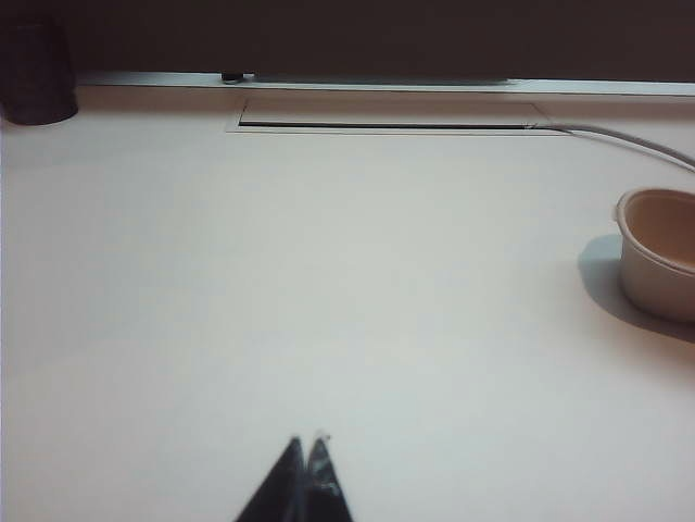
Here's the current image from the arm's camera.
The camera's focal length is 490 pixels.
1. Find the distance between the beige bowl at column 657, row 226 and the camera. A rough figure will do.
The range from the camera to the beige bowl at column 657, row 226 is 36 centimeters.
